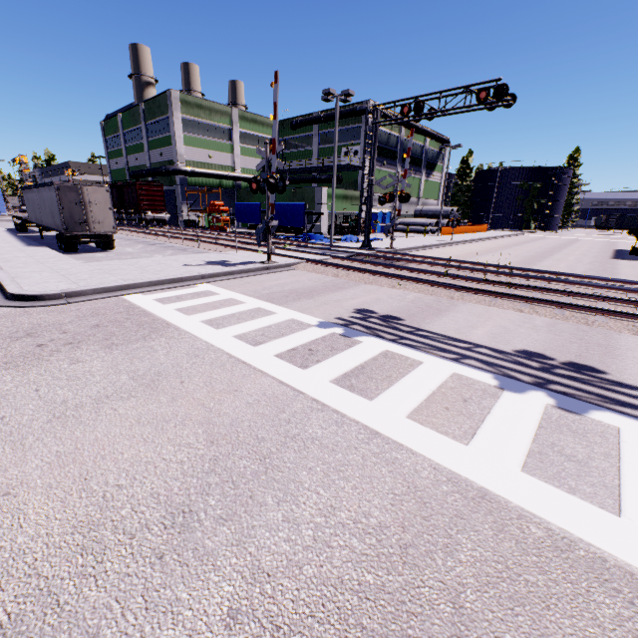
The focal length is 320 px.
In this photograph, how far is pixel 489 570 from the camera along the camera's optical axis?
2553mm

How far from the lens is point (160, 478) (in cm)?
332

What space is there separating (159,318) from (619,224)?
271ft

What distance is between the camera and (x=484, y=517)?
118 inches

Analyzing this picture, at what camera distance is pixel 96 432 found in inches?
156

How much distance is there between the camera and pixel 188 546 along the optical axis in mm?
2662

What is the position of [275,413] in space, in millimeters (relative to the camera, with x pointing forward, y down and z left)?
(4445, 1313, 604)

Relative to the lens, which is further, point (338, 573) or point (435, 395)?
point (435, 395)

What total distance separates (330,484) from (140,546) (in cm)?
174

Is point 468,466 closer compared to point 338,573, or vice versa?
point 338,573

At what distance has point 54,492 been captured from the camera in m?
3.12

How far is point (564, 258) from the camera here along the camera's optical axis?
22.8 metres

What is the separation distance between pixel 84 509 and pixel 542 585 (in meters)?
3.94

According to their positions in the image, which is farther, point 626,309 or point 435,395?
point 626,309

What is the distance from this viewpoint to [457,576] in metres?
2.50

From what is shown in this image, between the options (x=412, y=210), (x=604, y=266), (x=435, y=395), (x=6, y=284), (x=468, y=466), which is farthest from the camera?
(x=412, y=210)

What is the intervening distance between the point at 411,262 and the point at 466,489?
51.4 ft

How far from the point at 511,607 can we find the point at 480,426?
7.34ft

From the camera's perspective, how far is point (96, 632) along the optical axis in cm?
211

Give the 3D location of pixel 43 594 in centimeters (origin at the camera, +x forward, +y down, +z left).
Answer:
(231, 199, 199)

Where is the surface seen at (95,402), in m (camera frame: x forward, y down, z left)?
(4.57, 1.19, 3.20)

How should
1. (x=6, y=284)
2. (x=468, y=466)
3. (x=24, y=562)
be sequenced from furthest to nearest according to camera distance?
1. (x=6, y=284)
2. (x=468, y=466)
3. (x=24, y=562)

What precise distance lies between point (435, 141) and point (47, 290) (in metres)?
54.7
